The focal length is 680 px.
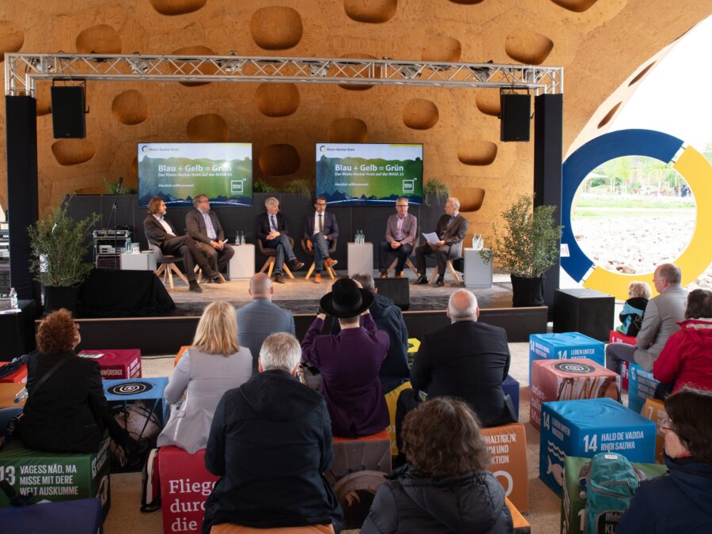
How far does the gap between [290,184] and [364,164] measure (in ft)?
4.19

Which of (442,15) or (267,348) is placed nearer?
(267,348)

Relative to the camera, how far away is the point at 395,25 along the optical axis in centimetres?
1161

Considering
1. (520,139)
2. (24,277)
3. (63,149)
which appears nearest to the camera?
(24,277)

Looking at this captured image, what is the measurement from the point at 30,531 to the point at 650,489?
7.75 feet

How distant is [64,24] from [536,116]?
24.6 feet

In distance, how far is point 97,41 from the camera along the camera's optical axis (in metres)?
11.2

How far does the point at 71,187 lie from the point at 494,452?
32.1 feet

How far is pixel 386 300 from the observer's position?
169 inches

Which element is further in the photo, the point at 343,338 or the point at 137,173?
the point at 137,173

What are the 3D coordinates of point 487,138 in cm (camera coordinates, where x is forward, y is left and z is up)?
(1226, -236, 230)

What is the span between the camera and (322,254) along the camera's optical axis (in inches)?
398

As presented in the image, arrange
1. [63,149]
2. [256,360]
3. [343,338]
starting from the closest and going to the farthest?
1. [343,338]
2. [256,360]
3. [63,149]

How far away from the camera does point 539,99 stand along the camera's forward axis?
8.57m

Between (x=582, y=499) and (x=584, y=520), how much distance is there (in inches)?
3.7

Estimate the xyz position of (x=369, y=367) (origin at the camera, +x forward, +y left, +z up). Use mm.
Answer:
(3565, -72, -526)

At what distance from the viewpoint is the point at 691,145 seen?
31.0 feet

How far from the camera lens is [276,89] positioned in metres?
12.2

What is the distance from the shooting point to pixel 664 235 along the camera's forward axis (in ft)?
60.1

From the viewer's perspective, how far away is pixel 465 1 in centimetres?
1161

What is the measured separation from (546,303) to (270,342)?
6266mm

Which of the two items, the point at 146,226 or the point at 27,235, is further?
the point at 146,226

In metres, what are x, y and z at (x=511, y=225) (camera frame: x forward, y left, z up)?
(8.03, -1.82, 0.48)
